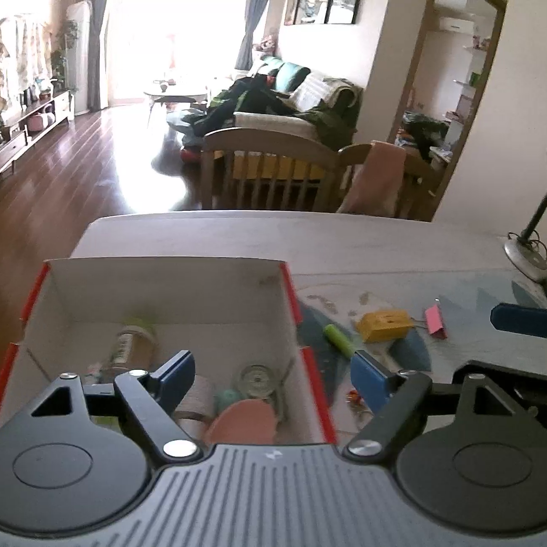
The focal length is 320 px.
Measured across, the yellow block comes to 5 cm.
In this image, the depth of the table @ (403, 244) is roughly 61 cm.
From where the picture was taken, the red-sided cardboard box is about 37 cm away.
A straight line from the yellow block @ (382, 325) to the table would be 28 cm long.
The yellow block has a depth from the camera of 40 cm.
